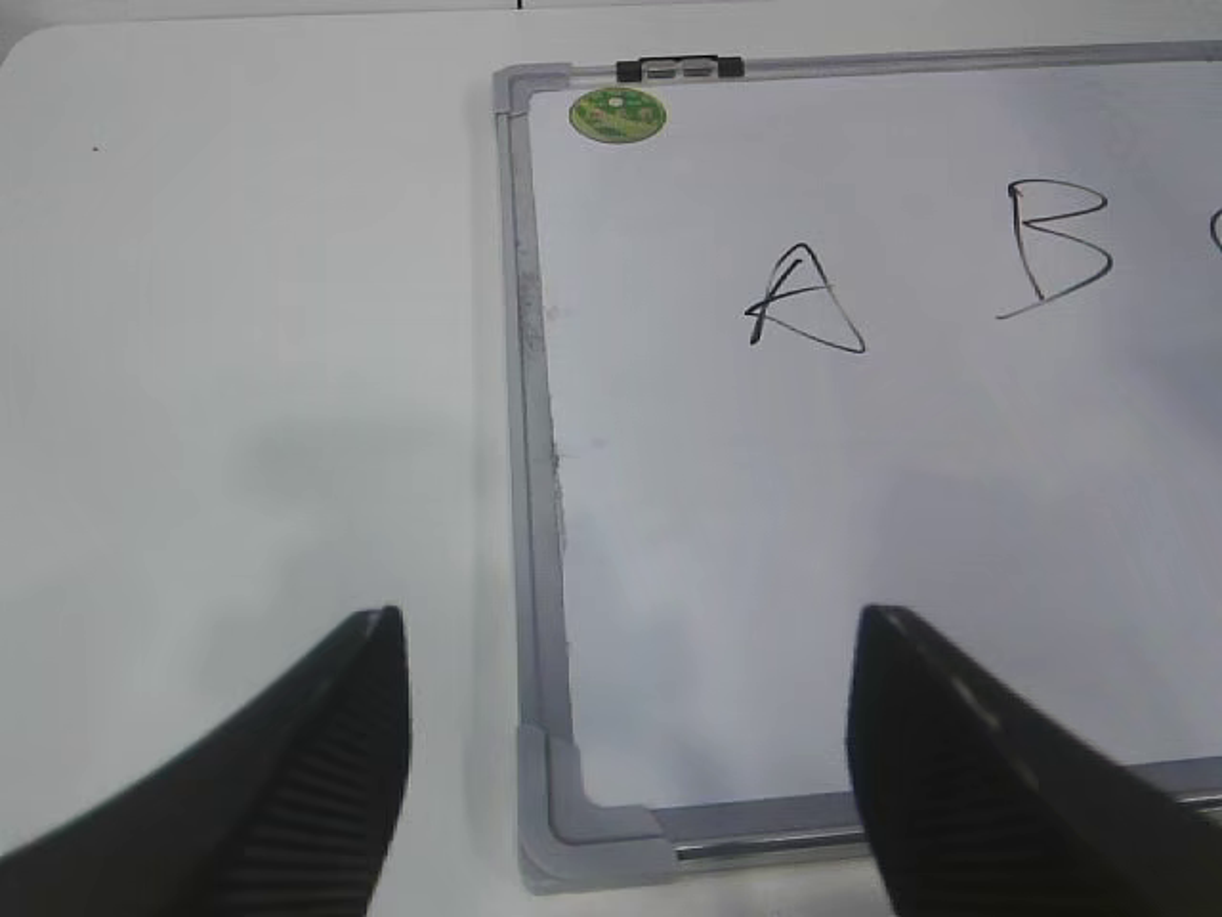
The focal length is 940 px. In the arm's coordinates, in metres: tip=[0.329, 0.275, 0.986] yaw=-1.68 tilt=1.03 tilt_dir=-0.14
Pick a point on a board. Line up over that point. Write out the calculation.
Board: at (575, 803)
Going straight down, the gripper lands: below the picture
Error right in the picture ≈ -0.003 m
Error up in the picture ≈ 0.030 m
Picture right, in the arm's axes = (cos(yaw), sin(yaw)) = (cos(-1.68), sin(-1.68)) = (-0.109, -0.994)
Picture up, in the arm's axes = (-sin(yaw), cos(yaw)) = (0.994, -0.109)
Move = error right × picture right + error up × picture up = -0.003 × (-0.109, -0.994) + 0.030 × (0.994, -0.109) = (0.030, 0.000) m
New position = tip + move = (0.329, 0.275) + (0.030, 0.000) = (0.359, 0.275) m
Length of the move = √(0.030² + 0.000²) = 0.030 m
Lined up to begin with (within 0.02 m)? 0.030 ≥ 0.02, so no
